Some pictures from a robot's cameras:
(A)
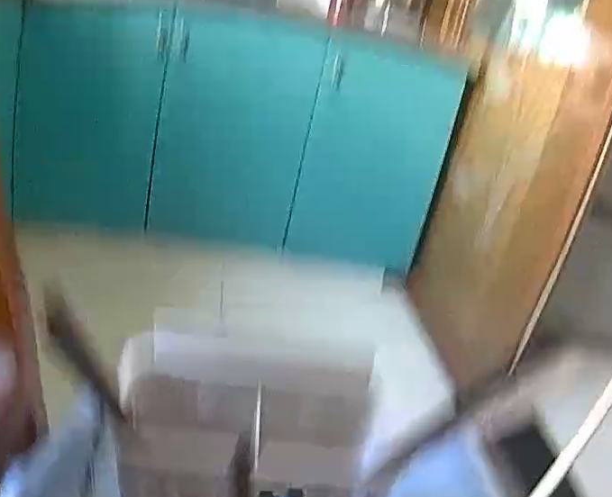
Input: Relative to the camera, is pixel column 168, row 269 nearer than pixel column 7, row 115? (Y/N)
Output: N
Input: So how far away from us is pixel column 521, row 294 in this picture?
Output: 124 centimeters
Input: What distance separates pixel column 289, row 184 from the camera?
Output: 168 centimeters
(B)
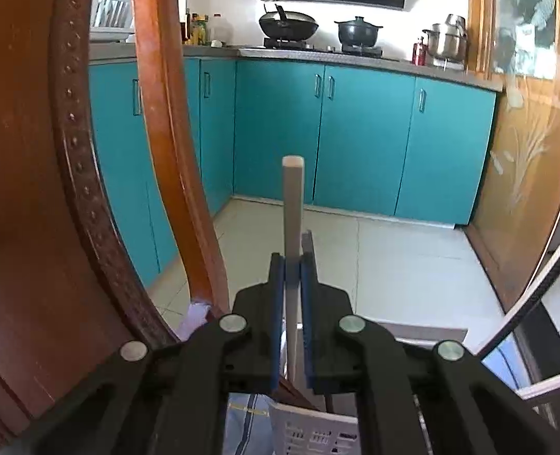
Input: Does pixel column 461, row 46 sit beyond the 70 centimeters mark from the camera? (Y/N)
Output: Y
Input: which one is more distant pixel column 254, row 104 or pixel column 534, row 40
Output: Pixel column 254, row 104
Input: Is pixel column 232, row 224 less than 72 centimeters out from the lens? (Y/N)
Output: N
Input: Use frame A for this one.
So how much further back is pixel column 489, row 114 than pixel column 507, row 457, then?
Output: 37 centimeters
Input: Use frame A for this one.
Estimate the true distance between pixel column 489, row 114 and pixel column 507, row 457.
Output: 97 centimeters
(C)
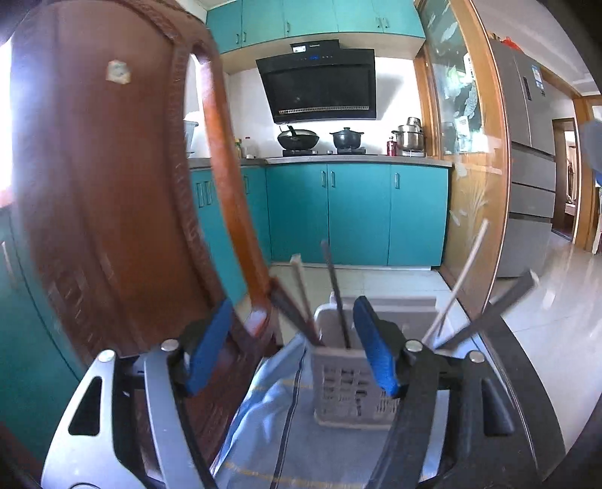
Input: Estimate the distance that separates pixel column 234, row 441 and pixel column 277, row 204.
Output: 152 centimeters
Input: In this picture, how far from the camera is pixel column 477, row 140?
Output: 89 centimeters
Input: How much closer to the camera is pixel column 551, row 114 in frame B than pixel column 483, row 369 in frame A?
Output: 55 centimeters
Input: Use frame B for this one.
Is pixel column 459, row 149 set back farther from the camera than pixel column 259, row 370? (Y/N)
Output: Y
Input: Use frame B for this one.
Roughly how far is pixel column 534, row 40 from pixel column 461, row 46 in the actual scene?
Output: 65 centimeters
